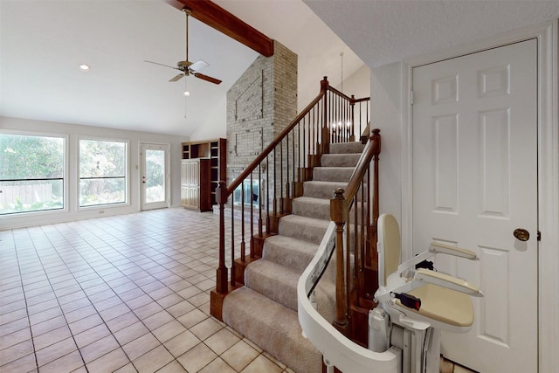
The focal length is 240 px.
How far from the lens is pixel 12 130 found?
17.8ft

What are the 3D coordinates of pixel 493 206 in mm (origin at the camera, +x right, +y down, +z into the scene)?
(1396, 131, 1564)

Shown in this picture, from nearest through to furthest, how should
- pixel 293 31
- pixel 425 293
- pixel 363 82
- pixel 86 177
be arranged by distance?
pixel 425 293
pixel 293 31
pixel 86 177
pixel 363 82

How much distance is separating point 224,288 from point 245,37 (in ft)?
15.9

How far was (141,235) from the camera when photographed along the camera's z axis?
486 centimetres

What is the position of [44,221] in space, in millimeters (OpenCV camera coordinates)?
(-5736, 855, 5879)

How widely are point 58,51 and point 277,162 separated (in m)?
4.52

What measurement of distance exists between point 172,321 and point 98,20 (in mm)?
4890

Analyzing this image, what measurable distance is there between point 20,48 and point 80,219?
4.08 meters

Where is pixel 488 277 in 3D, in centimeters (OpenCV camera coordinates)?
(138, 60, 159)

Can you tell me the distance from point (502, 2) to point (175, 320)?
3.14 m

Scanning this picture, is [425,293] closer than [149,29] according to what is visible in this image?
Yes

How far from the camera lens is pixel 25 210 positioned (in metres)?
5.70

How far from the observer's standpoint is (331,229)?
1287 mm

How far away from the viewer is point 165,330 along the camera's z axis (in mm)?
2016

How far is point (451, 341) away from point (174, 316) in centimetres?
224

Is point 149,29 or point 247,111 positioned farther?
point 247,111

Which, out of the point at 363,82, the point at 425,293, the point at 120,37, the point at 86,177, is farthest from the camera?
the point at 363,82

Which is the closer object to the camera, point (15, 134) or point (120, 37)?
point (120, 37)

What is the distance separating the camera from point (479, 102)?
1589 millimetres

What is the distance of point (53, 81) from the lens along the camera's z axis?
15.9 feet

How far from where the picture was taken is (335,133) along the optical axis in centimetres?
452

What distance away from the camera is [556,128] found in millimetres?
1371
